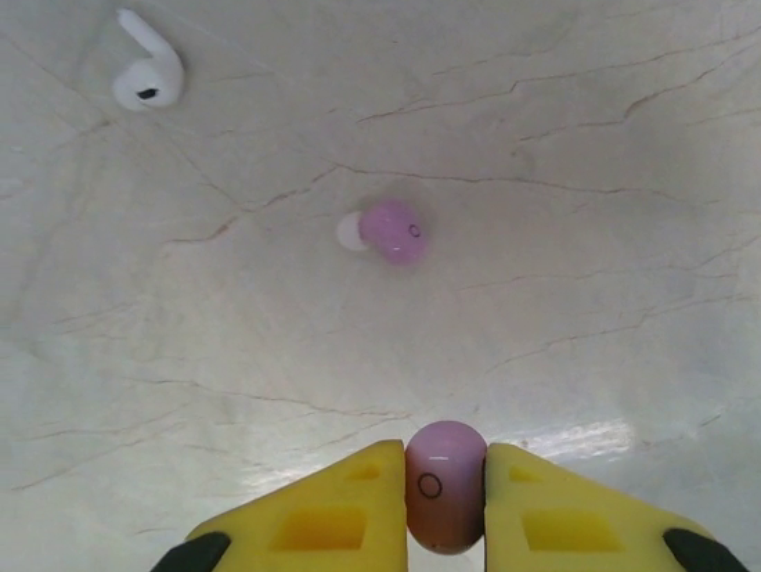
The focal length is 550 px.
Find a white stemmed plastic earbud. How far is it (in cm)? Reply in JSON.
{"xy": [147, 74], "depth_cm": 16.7}
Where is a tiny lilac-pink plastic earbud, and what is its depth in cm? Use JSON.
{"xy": [444, 488], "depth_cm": 8.3}
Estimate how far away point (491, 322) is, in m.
0.177
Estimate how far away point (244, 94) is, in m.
0.177
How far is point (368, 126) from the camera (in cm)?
17.3
